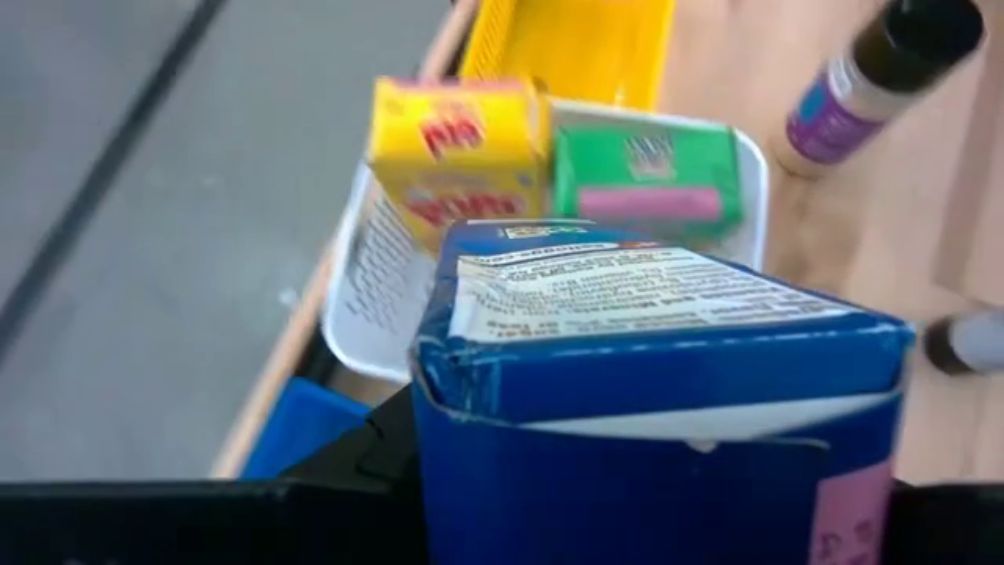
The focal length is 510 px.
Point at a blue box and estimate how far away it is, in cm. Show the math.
Position in the image: (659, 361)
Edge pixels: (413, 392), (902, 392)
Apparent span = 902 − 413 = 489 px
True span ≈ 4.7 cm
Distance from the camera = focal length × true span ÷ apparent span = 510 × 4.7 ÷ 489 = 4.9 cm
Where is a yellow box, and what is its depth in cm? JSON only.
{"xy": [457, 149], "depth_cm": 20.1}
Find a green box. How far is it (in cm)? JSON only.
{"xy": [643, 176], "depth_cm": 19.3}
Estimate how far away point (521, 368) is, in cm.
4.6
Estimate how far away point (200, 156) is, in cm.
126.7
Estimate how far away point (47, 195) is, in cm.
126.5
